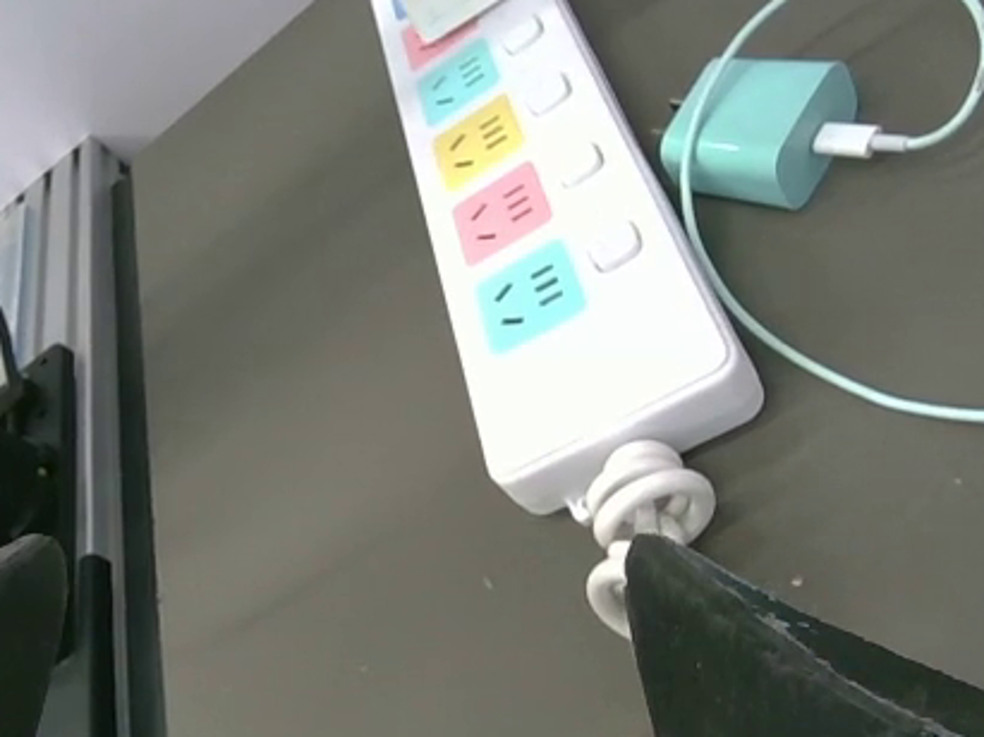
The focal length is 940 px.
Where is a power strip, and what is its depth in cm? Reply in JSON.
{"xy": [599, 348], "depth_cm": 27.6}
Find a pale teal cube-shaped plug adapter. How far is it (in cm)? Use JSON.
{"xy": [769, 104], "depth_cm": 28.2}
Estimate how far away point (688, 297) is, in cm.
26.5
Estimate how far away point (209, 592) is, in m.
0.376
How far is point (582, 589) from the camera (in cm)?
27.7
